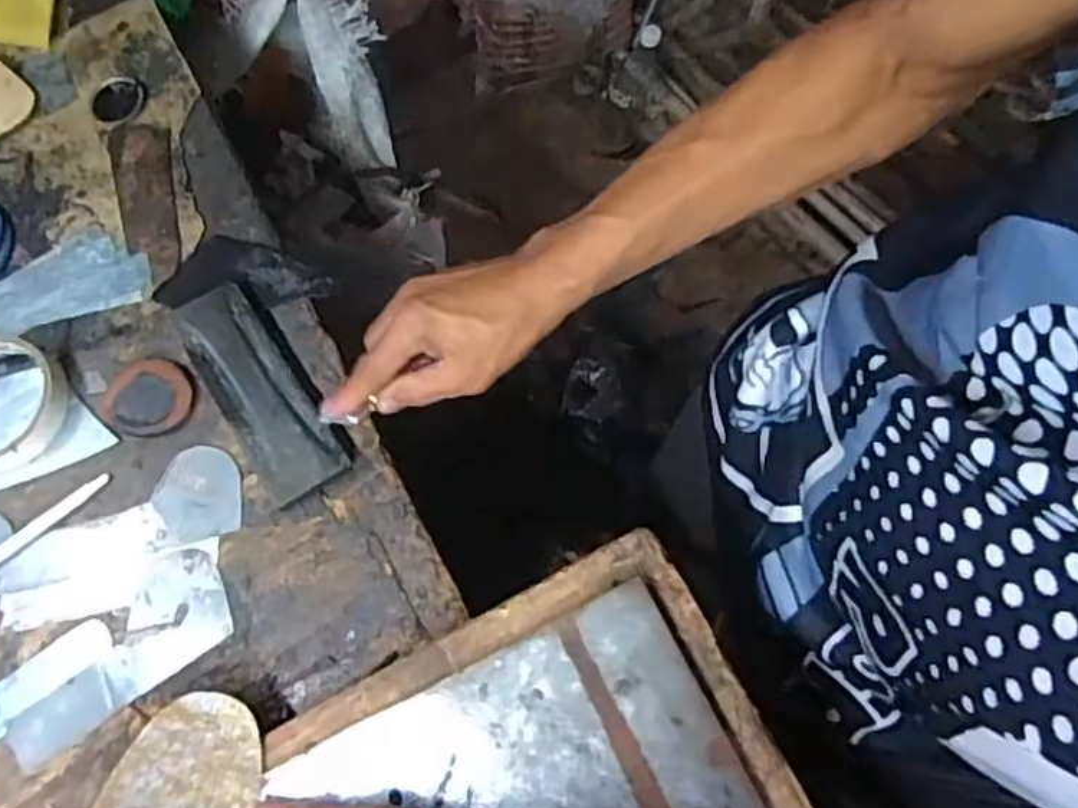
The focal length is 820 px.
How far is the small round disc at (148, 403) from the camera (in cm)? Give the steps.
Opposite edges: (99, 402), (195, 402)
Actual size ≈ 6.2 cm
Size in pixels = 195 − 99 = 96 px
Depth = focal length × actual size ÷ size in pixels = 820 × 6.2 ÷ 96 = 53.0 cm
